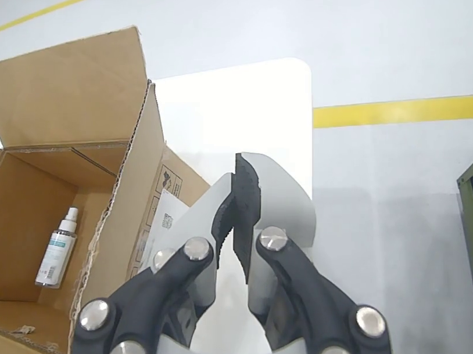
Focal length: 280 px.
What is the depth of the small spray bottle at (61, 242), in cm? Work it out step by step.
Actual size ≈ 13.9 cm
Endpoints: (46, 286), (74, 207)
Size in the image = sqrt((74 - 46)^2 + (286 - 207)^2) = 84 px
Depth = focal length * actual size / size in the image = 280 * 13.9 / 84 = 46.3 cm
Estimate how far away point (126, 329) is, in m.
0.06
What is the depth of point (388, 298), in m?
0.83
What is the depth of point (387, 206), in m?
0.93
